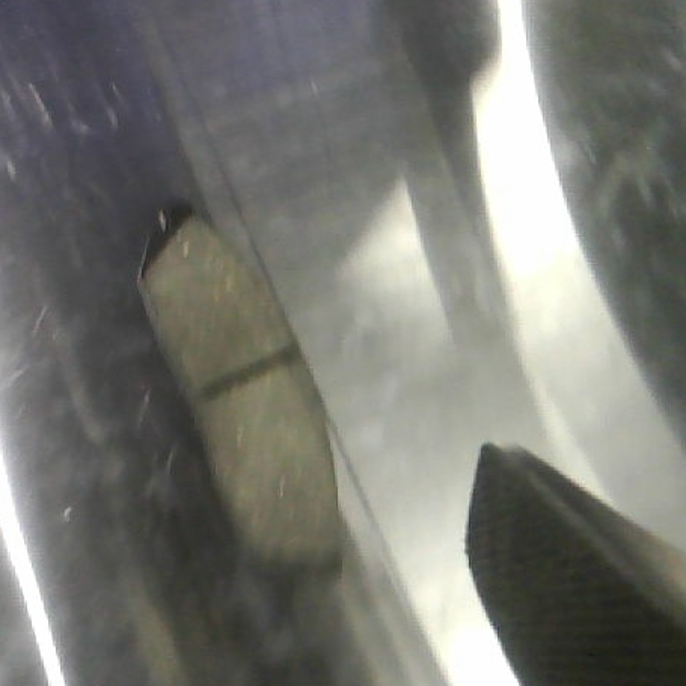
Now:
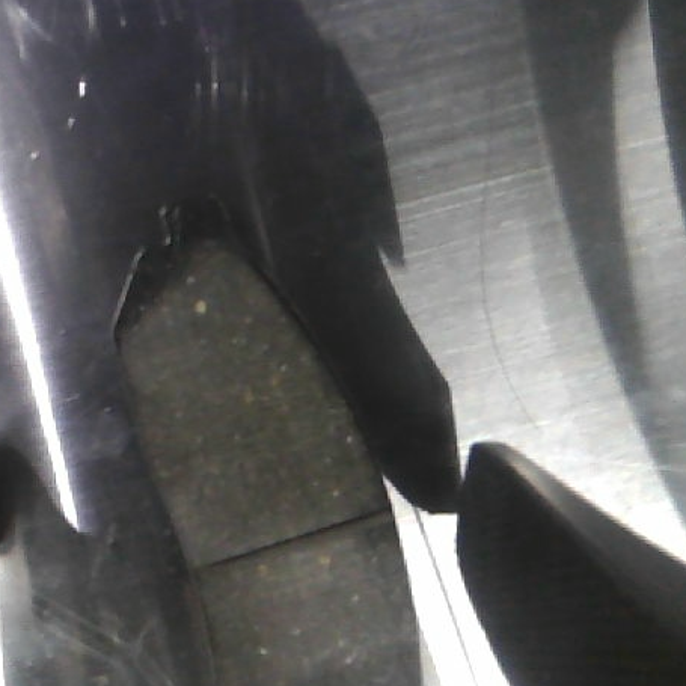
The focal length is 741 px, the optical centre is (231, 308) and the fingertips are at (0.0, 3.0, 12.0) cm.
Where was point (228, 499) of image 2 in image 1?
[211, 351]
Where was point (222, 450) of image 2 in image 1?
[205, 324]
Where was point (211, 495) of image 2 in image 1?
[202, 348]
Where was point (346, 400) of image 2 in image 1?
[268, 289]
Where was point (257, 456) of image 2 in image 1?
[224, 324]
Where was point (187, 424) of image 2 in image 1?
[185, 313]
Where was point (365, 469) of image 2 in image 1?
[283, 324]
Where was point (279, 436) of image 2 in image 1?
[235, 312]
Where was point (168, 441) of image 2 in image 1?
[175, 323]
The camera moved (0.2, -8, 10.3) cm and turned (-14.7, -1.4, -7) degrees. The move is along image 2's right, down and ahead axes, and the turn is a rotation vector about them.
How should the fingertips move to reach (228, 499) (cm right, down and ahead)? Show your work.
Match in image 1: (211, 351)
Lens distortion: small
Without the rotation = (211, 351) rotated by (14.7, 1.4, 7) degrees = (236, 158)
Disparity in y = 158 - 499 = -341 px
Pixels from centre = 158 - 308 = -150 px
Depth = (focal length * move down - pixels from centre * move ahead) / disparity = (741 * (-8) - (-150) * 10.3) / (-341) = (-5928 - (-1545)) / (-341) = -4383 / (-341) = 12.9 cm
Right of the camera = (x - centre x) * depth / focal length = (228 - 231) * 12.9 / 741 = -0.1 cm
Down from the camera = (y - centre y) * depth / focal length = (499 - 308) * 12.9 / 741 = 3.3 cm
From the fingertips = (right, down, depth) - fingertips = (-0.1, 3.3, 12.9) - (0.0, 3.0, 12.0) = (-0.1, 0.3, 0.9) cm
Between the fingers? maybe
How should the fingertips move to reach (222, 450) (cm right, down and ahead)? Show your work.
Match in image 1: (205, 324)
Lens distortion: small
Without the rotation = (205, 324) rotated by (14.7, 1.4, 7) degrees = (233, 129)
Disparity in y = 129 - 450 = -321 px
Pixels from centre = 129 - 308 = -179 px
Depth = (focal length * move down - pixels from centre * move ahead) / disparity = (741 * (-8) - (-179) * 10.3) / (-321) = (-5928 - (-1843.7)) / (-321) = -4084.3 / (-321) = 12.7 cm
Right of the camera = (x - centre x) * depth / focal length = (222 - 231) * 12.7 / 741 = -0.2 cm
Down from the camera = (y - centre y) * depth / focal length = (450 - 308) * 12.7 / 741 = 2.4 cm
From the fingertips = (right, down, depth) - fingertips = (-0.2, 2.4, 12.7) - (0.0, 3.0, 12.0) = (-0.2, -0.6, 0.7) cm
Between the fingers? maybe
